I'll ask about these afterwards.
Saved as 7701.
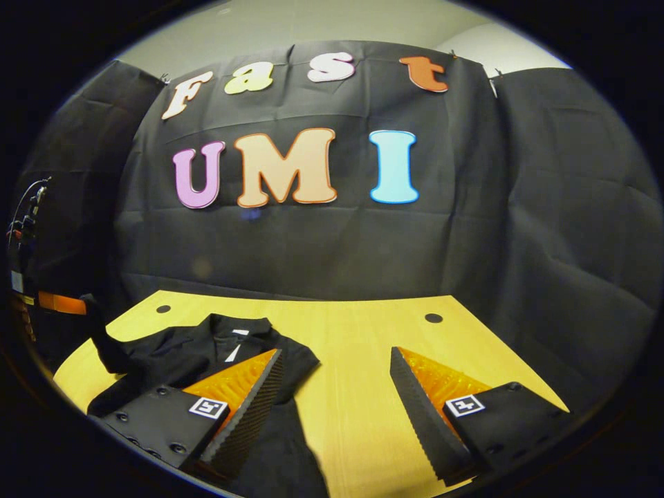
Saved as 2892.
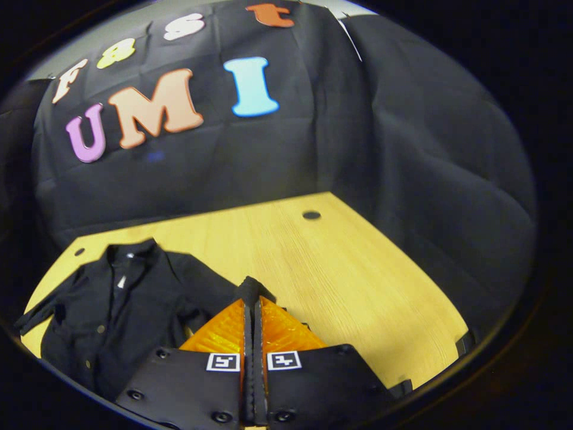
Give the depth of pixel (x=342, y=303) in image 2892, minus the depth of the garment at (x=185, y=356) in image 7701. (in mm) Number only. -67
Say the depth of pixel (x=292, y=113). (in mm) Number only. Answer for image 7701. 706
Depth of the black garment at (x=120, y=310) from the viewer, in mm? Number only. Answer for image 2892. 227
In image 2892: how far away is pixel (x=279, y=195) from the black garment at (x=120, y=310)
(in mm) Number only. 672
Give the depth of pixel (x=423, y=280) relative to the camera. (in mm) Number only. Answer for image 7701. 770
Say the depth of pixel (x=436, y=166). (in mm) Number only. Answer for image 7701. 687
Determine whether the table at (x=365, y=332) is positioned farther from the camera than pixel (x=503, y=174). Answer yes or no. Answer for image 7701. No.
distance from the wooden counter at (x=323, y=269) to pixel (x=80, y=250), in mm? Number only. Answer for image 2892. 837
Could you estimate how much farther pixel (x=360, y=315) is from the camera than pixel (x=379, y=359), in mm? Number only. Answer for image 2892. 84
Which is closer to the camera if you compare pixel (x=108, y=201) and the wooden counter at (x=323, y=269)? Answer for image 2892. wooden counter at (x=323, y=269)
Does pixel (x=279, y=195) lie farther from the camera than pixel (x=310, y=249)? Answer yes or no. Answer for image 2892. Yes.
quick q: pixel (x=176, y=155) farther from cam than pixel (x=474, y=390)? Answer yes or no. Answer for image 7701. Yes.
